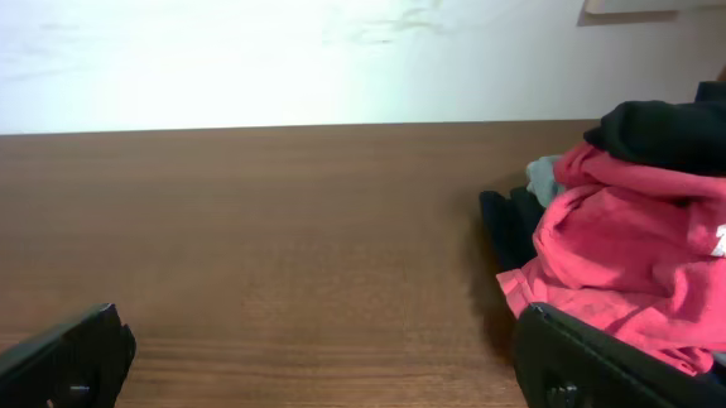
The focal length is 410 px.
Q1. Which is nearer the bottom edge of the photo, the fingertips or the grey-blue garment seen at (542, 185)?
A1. the fingertips

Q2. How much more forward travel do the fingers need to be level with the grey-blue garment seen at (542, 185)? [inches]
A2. 10.4

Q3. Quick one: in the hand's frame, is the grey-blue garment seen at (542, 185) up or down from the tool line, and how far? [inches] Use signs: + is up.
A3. -1.7

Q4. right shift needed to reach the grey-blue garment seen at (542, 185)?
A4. yes

